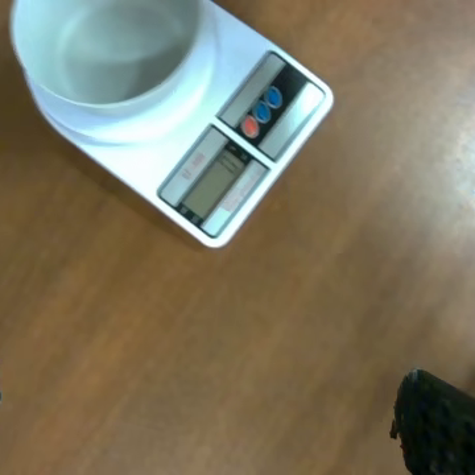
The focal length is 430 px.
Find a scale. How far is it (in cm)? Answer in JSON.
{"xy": [236, 120], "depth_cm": 32.0}
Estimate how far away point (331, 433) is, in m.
0.306
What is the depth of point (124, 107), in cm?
26.5
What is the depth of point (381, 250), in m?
0.322
